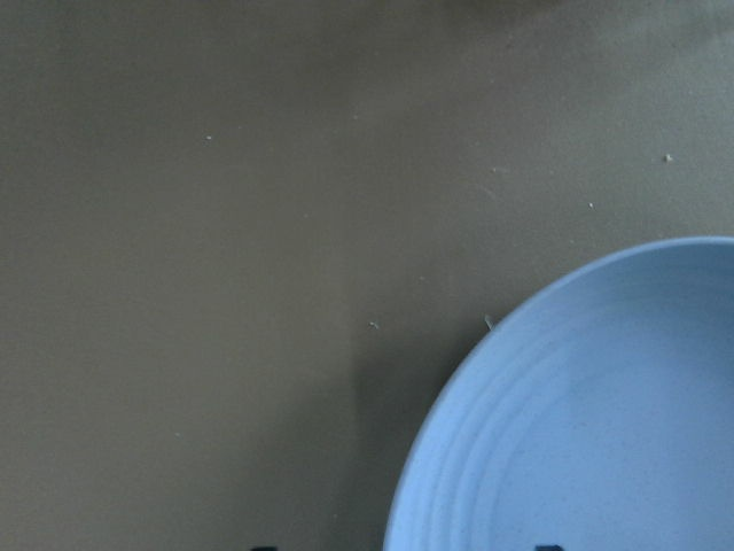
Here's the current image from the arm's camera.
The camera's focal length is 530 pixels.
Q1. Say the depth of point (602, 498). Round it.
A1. 8 inches

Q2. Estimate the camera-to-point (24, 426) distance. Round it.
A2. 7 inches

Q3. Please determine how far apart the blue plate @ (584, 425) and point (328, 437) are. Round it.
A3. 4 inches

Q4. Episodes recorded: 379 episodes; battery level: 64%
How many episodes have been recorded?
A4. 379 episodes

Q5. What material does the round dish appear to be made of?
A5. Probably plastic

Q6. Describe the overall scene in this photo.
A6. A round, light blue dish with raised rims or rings sits on a dull grey-brown surface, partly cut off by the frame. A few tiny pale specks are scattered across the surface, and small dark shapes poke in at the bottom edge.

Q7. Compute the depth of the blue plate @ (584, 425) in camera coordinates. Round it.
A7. 8 inches

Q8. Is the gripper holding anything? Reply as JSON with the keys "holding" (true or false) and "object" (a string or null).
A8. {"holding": false, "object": null}

